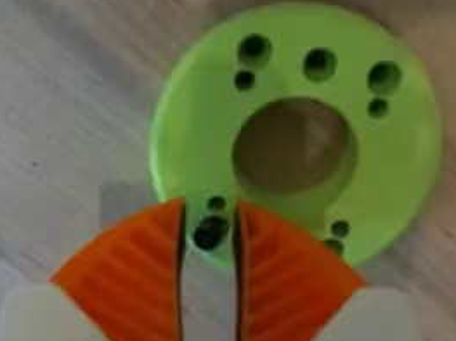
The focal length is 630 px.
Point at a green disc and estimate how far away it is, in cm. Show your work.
Pixel: (299, 49)
Endpoints: (162, 98), (439, 154)
Apparent span = √((439 − 162)² + (154 − 98)²) = 283 px
True span ≈ 8.8 cm
Depth = focal length × true span ÷ apparent span = 630 × 8.8 ÷ 283 = 19.6 cm
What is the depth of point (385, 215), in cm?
20.5
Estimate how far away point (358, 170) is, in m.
0.199
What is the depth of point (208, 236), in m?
0.214
